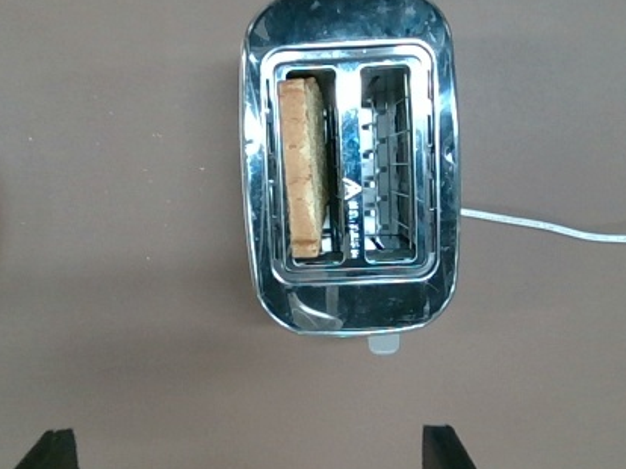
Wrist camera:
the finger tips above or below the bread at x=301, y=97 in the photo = below
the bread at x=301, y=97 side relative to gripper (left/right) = right
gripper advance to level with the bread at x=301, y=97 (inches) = 10.5
